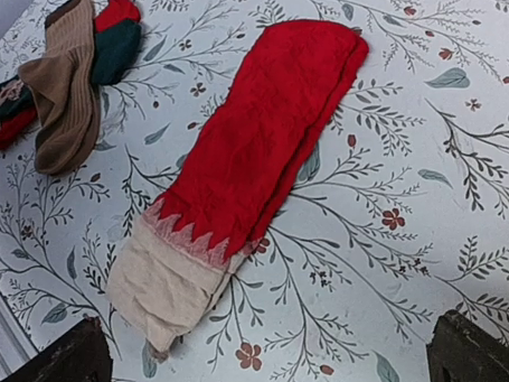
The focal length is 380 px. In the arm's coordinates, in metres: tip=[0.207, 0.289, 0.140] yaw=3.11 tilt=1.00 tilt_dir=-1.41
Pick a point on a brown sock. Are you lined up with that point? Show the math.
Brown sock: at (56, 77)
Spot straight below the gripper: (335, 341)
Error right in the image ≈ -0.258 m
Error up in the image ≈ 0.243 m
Image right, in the arm's axes = (cos(yaw), sin(yaw)) = (cos(3.11), sin(3.11)) = (-1.000, 0.032)
Image up, in the arm's axes = (-sin(yaw), cos(yaw)) = (-0.032, -1.000)
Move = error right × image right + error up × image up = -0.258 × (-1.000, 0.032) + 0.243 × (-0.032, -1.000) = (0.250, -0.251) m
Goal = tip + move = (0.207, 0.289) + (0.250, -0.251) = (0.457, 0.038) m
Length of the move = √(0.250² + (-0.251)²) = 0.354 m
Lined up (within 0.02 m)? 0.354 ≥ 0.02, so no
